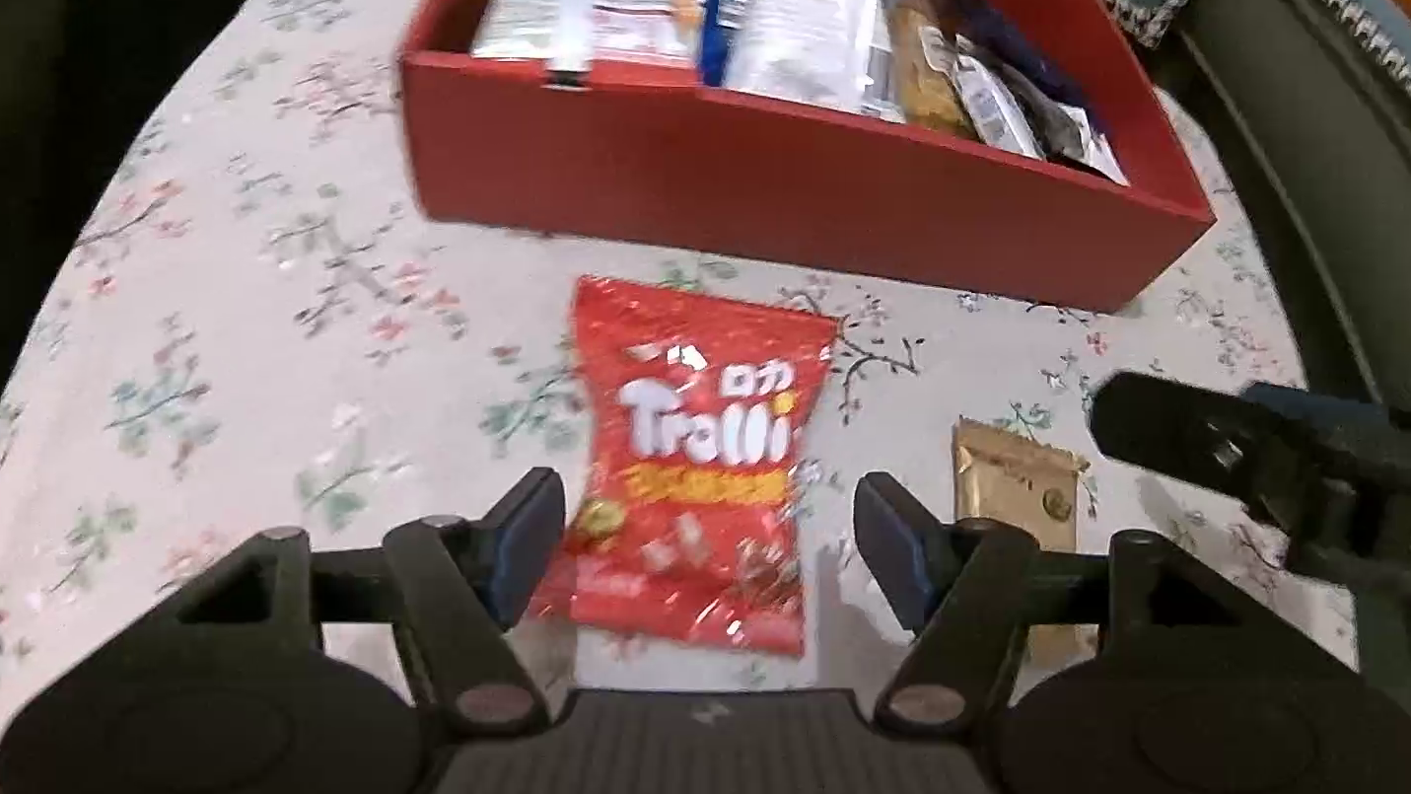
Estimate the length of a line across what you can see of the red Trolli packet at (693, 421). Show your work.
Real size ≈ 9.8 cm
Edge pixels: (670, 636), (708, 296)
Apparent size = √((708 − 670)² + (636 − 296)²) = 342 px
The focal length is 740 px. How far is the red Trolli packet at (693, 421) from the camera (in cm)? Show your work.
Distance = focal length × real size ÷ apparent size = 740 × 9.8 ÷ 342 = 21.2 cm
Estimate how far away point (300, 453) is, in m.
0.191
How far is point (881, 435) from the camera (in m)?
0.235
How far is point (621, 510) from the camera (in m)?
0.181
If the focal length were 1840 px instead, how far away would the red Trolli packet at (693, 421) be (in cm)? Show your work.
Distance = focal length × real size ÷ apparent size = 1840 × 9.8 ÷ 342 = 52.7 cm
